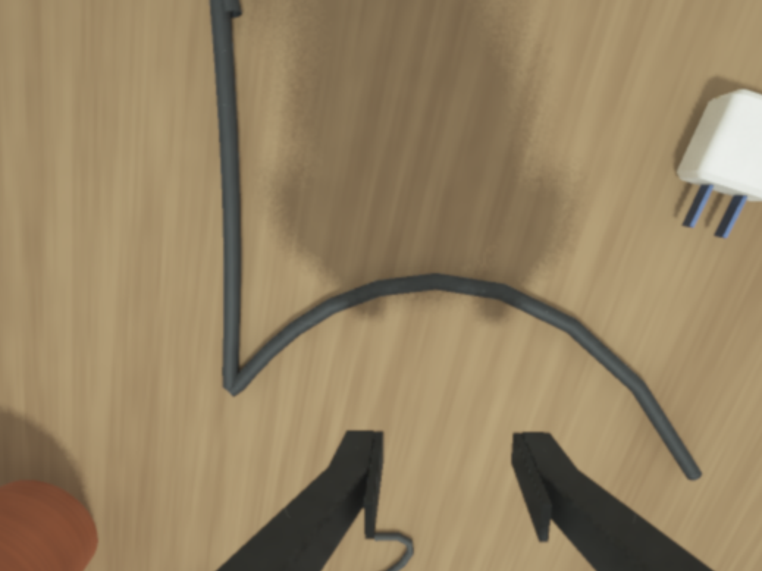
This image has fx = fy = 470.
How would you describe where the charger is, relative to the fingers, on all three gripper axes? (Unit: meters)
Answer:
right by 0.098, then up by 0.086, then forward by 0.041
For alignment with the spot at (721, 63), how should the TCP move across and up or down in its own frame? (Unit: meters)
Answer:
right by 0.096, then up by 0.117
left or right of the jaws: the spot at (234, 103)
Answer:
left
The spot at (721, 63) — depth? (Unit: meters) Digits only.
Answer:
0.164
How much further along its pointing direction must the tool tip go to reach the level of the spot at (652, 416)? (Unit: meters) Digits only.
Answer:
0.056
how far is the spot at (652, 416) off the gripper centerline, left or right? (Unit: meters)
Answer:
right by 0.091
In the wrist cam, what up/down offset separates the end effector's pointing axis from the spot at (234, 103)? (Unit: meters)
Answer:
up by 0.105
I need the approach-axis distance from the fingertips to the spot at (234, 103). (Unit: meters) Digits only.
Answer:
0.063
